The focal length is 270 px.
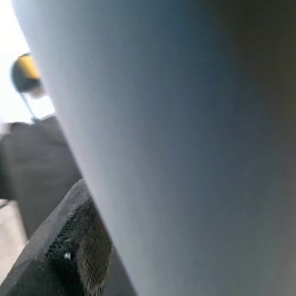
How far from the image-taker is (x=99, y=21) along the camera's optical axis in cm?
4.2

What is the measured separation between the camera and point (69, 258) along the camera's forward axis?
6.3cm

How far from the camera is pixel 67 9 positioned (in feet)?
0.128

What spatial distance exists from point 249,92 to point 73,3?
30 millimetres

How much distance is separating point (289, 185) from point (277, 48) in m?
0.026

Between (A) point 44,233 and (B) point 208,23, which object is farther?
(A) point 44,233

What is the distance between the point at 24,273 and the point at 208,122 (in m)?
0.049

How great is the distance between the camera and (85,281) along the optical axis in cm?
6.6

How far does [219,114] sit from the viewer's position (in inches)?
1.69

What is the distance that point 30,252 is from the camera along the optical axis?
6.2cm

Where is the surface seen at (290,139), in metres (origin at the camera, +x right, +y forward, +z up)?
(0.025, 0.045, 0.001)

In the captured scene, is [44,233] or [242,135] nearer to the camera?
[242,135]

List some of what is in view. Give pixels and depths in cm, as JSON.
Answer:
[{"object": "leg", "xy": [211, 133], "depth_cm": 4.4}]

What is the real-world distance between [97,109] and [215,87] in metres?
0.022

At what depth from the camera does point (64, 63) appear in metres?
0.046

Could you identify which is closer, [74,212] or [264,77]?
[264,77]

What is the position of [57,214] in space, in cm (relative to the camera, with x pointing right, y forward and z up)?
(-2.2, 6.8, -1.6)

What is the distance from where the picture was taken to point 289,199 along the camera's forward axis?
0.167ft
